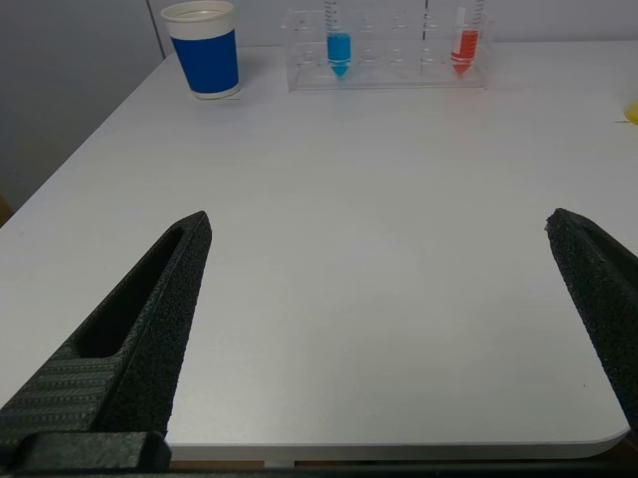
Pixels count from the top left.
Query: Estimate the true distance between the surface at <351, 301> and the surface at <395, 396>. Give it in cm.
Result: about 6.8 cm
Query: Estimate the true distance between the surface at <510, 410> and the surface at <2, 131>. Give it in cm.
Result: about 104.0 cm
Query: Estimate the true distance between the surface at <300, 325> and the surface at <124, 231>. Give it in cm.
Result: about 17.0 cm
